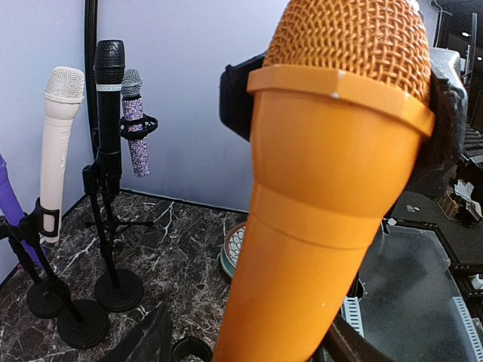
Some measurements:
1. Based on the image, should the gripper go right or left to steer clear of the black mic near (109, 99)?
Right.
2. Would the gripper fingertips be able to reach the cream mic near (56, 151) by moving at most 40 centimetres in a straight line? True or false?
True.
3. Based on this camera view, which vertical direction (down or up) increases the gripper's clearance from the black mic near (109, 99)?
Down.
